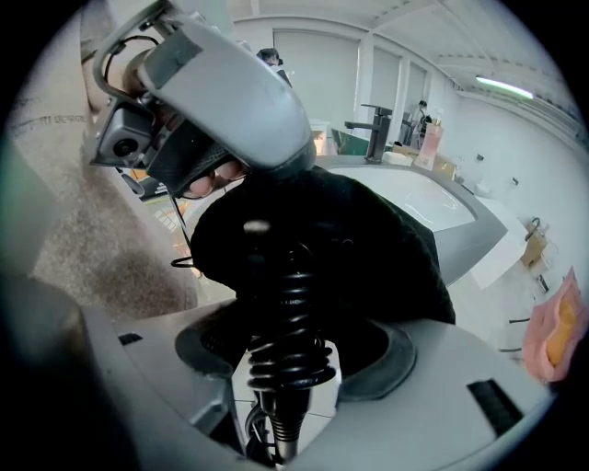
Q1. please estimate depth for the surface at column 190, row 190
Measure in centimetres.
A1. 8.0 centimetres

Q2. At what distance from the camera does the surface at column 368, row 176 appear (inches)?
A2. 15.2 inches

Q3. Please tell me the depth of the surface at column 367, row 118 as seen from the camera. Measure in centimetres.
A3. 220.2 centimetres

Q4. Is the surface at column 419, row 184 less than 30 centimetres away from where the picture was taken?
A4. nope

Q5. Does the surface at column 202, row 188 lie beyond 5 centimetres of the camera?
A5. yep

